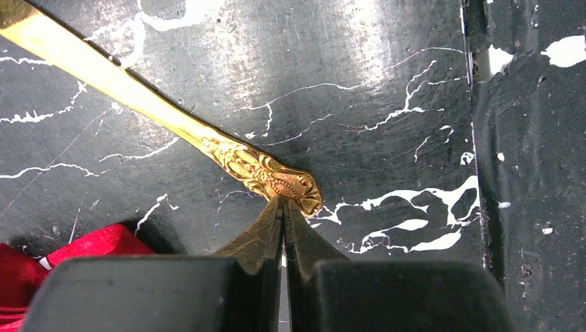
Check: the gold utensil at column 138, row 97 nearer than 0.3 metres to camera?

Yes.

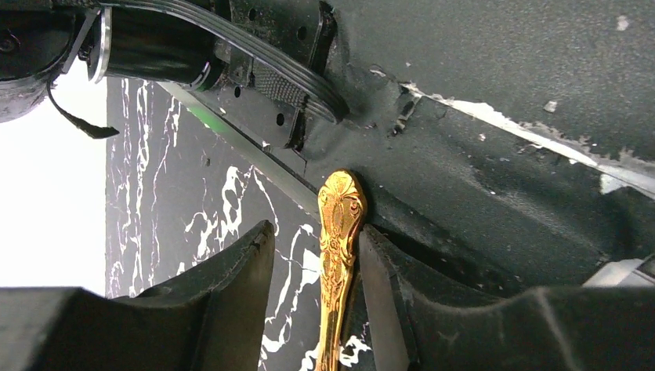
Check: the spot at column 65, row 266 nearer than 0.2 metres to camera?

No.

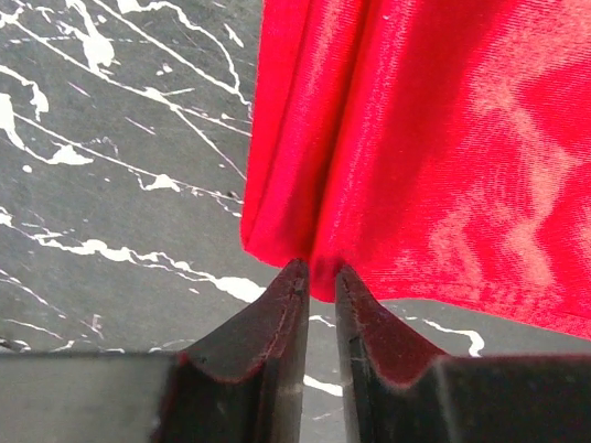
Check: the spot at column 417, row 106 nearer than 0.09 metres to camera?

No.

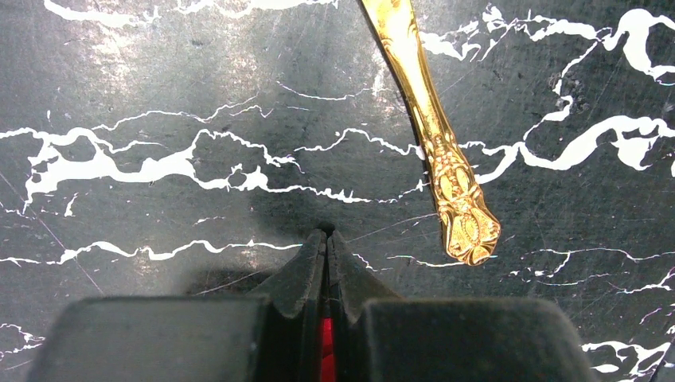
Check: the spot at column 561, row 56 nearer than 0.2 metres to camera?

Yes.

